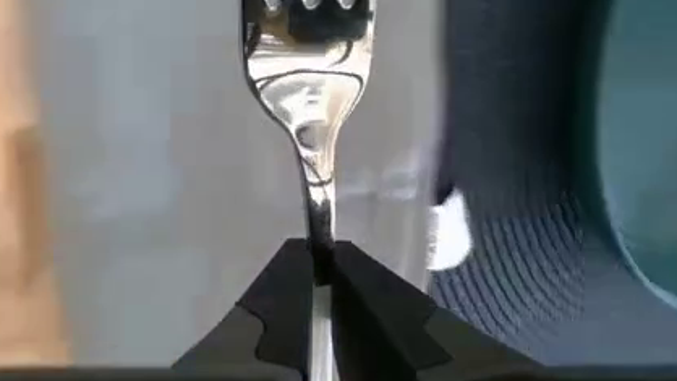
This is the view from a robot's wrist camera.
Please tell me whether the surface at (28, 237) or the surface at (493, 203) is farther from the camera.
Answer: The surface at (493, 203)
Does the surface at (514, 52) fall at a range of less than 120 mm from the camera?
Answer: Nope
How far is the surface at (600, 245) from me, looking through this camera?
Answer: 268 mm
